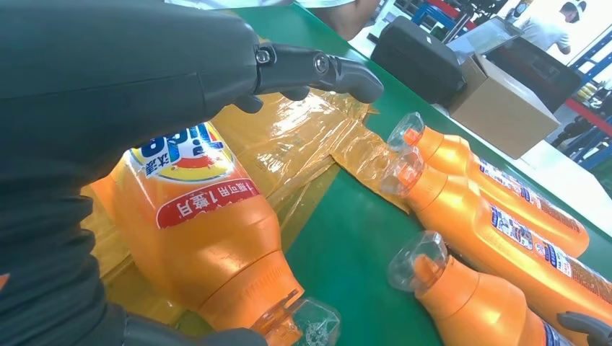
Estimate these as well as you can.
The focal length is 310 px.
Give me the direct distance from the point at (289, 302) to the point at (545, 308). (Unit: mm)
304 mm

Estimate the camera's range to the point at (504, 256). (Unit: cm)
31.3 cm

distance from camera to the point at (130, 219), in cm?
16.1 cm

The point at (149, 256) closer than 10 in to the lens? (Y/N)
Y

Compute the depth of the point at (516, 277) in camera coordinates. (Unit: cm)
31.4 cm

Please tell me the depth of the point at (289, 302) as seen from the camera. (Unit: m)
0.160 m

